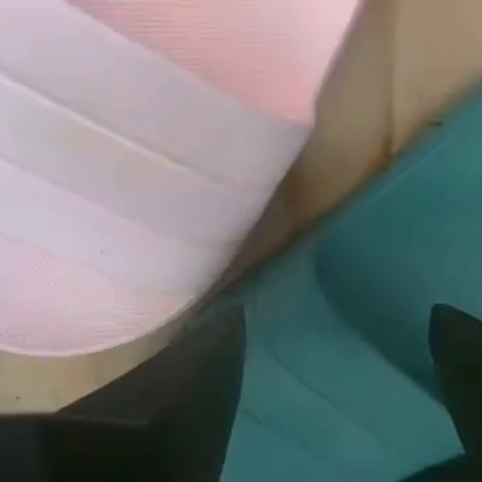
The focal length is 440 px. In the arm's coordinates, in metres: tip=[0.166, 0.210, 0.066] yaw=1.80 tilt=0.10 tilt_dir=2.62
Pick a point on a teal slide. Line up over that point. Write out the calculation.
Teal slide: at (467, 255)
Going straight down, the gripper lands at: (319, 244)
Gap right in the picture ~ 0.062 m
Gap up in the picture ~ -0.006 m
Picture right, in the arm's axes = (cos(yaw), sin(yaw)) = (cos(1.80), sin(1.80)) = (-0.227, 0.974)
Picture up, in the arm's axes = (-sin(yaw), cos(yaw)) = (-0.974, -0.227)
Move = gap right * picture right + gap up * picture up = 0.062 * (-0.227, 0.974) + (-0.006) * (-0.974, -0.227) = (-0.008, 0.062) m
New position = tip + move = (0.166, 0.210) + (-0.008, 0.062) = (0.158, 0.272) m
Distance to move = sqrt((-0.008)**2 + 0.062**2) = 0.063 m
Lined up before the move (within 0.02 m)? 0.063 >= 0.02, so no
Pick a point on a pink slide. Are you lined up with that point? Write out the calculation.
Pink slide: at (79, 176)
Going straight down, the gripper lands at: (319, 244)
Gap right in the picture ~ -0.066 m
Gap up in the picture ~ 0.034 m
Picture right, in the arm's axes = (cos(yaw), sin(yaw)) = (cos(1.80), sin(1.80)) = (-0.227, 0.974)
Picture up, in the arm's axes = (-sin(yaw), cos(yaw)) = (-0.974, -0.227)
Move = gap right * picture right + gap up * picture up = -0.066 * (-0.227, 0.974) + 0.034 * (-0.974, -0.227) = (-0.018, -0.072) m
New position = tip + move = (0.166, 0.210) + (-0.018, -0.072) = (0.148, 0.138) m
Distance to move = sqrt((-0.018)**2 + (-0.072)**2) = 0.074 m
Lined up (within 0.02 m)? 0.074 >= 0.02, so no
